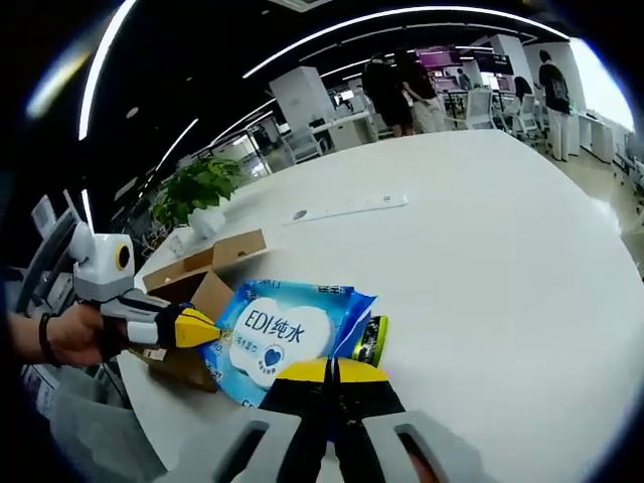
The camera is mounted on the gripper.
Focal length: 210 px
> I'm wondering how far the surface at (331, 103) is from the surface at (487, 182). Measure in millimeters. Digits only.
5799
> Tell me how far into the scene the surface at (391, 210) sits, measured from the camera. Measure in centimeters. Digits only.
37.6
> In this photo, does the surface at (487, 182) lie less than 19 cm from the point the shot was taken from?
No.
